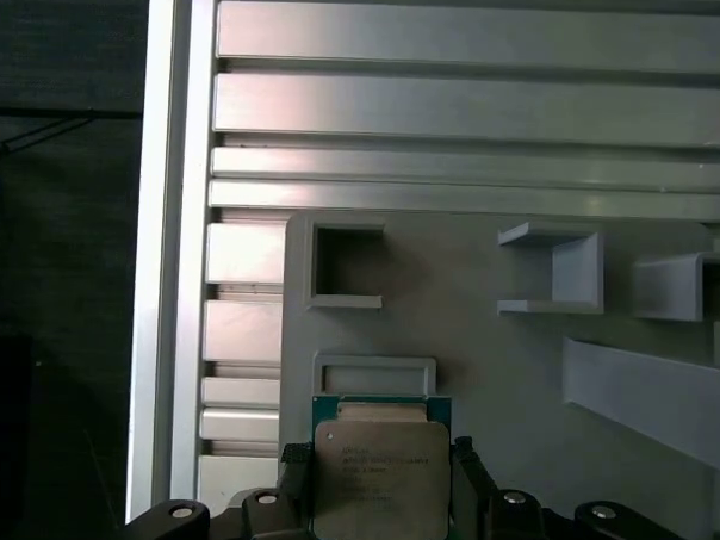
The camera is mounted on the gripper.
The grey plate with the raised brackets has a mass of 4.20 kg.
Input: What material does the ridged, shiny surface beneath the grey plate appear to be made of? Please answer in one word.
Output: Metal
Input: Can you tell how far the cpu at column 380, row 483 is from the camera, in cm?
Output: 14.7
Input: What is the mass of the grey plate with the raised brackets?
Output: The grey plate has a mass of 4.20 kg.
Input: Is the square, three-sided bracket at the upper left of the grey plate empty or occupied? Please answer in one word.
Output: Empty
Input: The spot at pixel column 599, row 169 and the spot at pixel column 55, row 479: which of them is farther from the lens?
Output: spot at pixel column 55, row 479
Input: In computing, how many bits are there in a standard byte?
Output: Eight bits
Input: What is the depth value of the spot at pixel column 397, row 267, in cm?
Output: 23.8
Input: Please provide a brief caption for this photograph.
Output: Robot gripper holding a computer processor
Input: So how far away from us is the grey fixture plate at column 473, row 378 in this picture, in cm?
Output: 23.6
